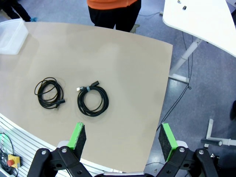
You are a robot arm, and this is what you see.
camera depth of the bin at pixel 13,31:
63.9 cm
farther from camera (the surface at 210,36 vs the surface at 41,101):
The surface at 210,36
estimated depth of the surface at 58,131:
50.5 cm
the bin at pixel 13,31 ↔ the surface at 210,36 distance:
128.0 cm
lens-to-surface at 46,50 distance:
60.3 cm
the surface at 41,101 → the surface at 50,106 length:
5.7 cm
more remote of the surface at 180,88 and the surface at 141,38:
The surface at 180,88
